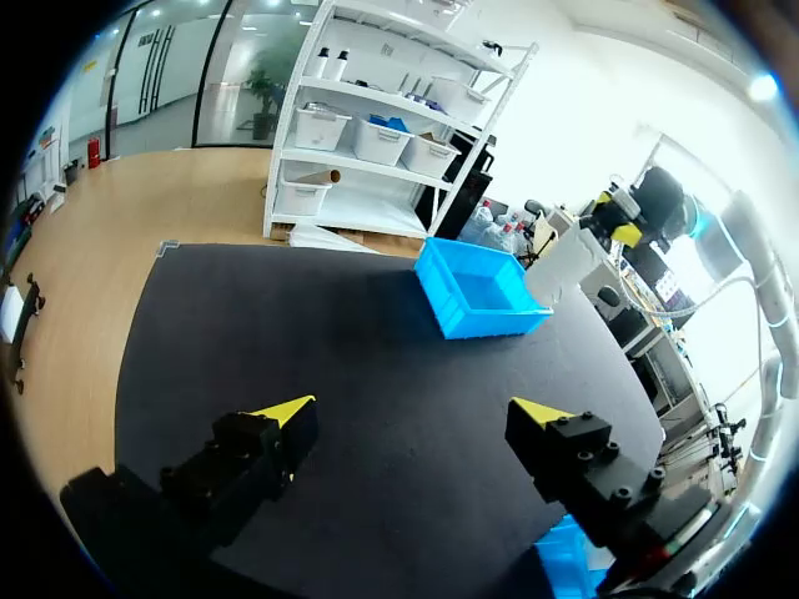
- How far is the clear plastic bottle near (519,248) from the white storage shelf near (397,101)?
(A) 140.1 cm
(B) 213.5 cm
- A
